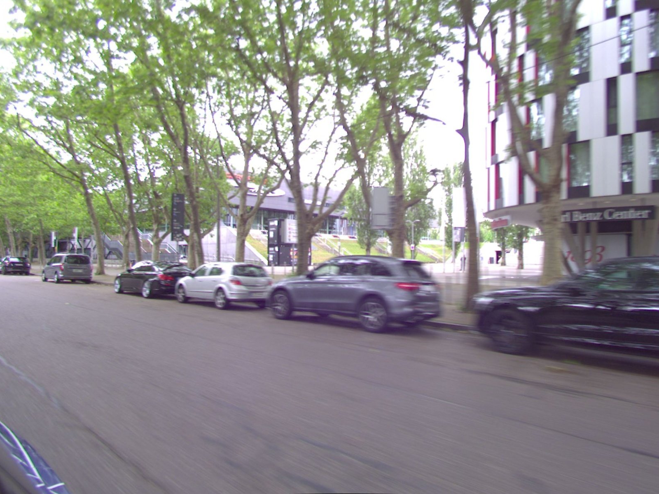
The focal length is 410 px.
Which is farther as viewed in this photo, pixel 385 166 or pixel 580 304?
pixel 385 166

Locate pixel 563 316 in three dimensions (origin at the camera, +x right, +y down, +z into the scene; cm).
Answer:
(349, 101, 598)

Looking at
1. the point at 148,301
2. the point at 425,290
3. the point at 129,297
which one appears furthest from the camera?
the point at 129,297

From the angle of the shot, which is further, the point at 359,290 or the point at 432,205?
the point at 432,205

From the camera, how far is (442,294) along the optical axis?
9.27 m

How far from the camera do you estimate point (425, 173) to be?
2354 centimetres

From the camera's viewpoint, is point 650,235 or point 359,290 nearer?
point 359,290

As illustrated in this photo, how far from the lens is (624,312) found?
221 inches

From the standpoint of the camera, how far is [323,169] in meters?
28.1

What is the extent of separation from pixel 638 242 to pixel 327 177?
795 inches

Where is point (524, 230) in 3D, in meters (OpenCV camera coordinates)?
(25.04, -2.01, 51.56)

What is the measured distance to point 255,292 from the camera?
12.5 meters

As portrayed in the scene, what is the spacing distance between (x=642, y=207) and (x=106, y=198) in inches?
1852

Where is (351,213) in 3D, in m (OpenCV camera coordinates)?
(2.77, -4.12, 51.59)

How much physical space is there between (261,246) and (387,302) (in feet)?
198

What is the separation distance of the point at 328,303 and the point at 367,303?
1.11 metres

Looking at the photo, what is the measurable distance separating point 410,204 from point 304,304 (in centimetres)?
6775

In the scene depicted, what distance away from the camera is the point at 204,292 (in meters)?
13.2

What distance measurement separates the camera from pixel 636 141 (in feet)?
65.5

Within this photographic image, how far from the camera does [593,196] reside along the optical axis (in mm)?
21239

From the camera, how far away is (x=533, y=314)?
661 cm

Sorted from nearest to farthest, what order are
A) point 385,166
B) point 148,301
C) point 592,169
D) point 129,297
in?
point 148,301 → point 129,297 → point 592,169 → point 385,166

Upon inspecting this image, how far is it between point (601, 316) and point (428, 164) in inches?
739
